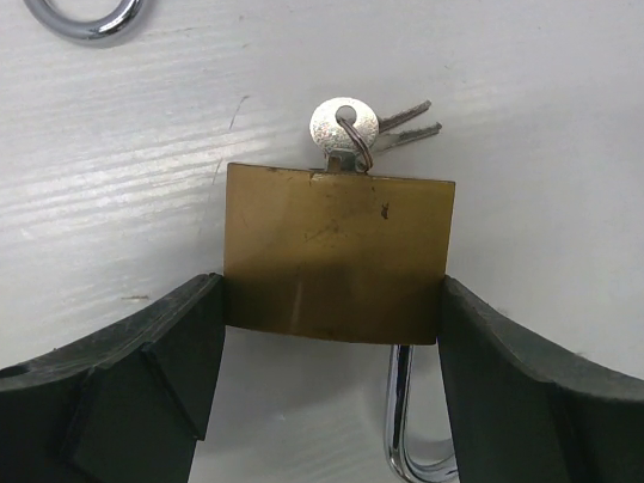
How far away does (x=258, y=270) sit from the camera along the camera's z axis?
0.137 metres

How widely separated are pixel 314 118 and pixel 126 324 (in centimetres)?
7.6

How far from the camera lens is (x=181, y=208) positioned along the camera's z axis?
156 millimetres

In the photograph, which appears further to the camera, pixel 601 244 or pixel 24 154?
pixel 601 244

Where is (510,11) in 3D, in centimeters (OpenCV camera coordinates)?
(6.9, -8.4, 16.4)

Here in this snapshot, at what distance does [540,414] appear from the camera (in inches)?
2.53

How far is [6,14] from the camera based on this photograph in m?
0.143

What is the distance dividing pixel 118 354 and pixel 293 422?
9.8 centimetres

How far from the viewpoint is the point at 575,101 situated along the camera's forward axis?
0.171 m

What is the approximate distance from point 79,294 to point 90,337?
6.8cm

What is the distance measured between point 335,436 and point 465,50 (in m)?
0.147

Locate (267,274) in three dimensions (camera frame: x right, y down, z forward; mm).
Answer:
(-16, 9, 137)

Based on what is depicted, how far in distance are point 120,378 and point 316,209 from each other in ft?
0.221

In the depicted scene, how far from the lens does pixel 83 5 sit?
0.145 metres

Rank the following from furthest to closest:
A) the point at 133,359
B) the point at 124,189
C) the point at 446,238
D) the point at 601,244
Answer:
the point at 601,244, the point at 124,189, the point at 446,238, the point at 133,359

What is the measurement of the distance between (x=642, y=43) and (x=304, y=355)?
0.577 feet

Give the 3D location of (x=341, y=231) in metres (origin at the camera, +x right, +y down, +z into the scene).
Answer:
(0.005, -0.003, 0.130)

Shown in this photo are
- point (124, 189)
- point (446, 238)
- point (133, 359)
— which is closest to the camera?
point (133, 359)

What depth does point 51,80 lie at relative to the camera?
147 millimetres

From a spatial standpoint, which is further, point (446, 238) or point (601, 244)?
point (601, 244)

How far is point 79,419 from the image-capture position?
0.069 m

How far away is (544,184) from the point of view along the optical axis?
17.3 centimetres

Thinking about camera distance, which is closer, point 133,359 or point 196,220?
point 133,359
